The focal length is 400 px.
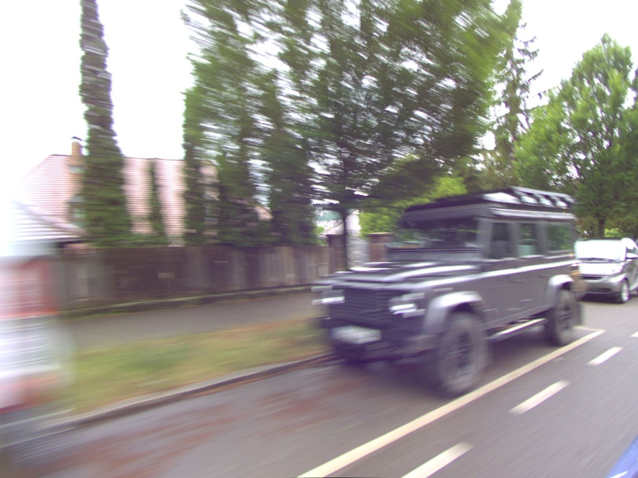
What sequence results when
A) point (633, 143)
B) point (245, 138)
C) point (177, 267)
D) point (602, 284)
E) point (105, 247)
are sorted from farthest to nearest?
point (633, 143)
point (602, 284)
point (177, 267)
point (105, 247)
point (245, 138)

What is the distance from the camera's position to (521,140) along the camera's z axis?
55.4ft

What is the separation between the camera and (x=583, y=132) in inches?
546

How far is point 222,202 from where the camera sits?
9391 millimetres

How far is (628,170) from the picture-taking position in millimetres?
13602

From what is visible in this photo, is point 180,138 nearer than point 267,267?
Yes

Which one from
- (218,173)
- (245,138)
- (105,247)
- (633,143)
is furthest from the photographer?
(633,143)

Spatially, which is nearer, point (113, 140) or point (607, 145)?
point (113, 140)

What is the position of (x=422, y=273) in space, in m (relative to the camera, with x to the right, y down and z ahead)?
(1.10, 0.36, 4.17)

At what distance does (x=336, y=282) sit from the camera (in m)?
4.64

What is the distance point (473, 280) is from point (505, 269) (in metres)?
0.75

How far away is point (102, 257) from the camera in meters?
7.68

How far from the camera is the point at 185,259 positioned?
868 cm

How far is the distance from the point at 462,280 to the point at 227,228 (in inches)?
254

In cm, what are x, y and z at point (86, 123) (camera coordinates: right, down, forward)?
(-455, -218, 795)

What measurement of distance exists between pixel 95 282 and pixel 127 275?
537 mm

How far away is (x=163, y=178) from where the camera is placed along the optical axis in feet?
29.5

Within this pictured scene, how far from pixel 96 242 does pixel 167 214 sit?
149 cm

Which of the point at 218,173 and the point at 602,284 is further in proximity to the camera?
the point at 602,284

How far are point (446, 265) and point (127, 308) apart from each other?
20.5 feet

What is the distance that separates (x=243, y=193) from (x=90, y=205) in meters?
3.52

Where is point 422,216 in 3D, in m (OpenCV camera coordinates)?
(1.43, -0.31, 5.42)

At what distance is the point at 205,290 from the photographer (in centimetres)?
892
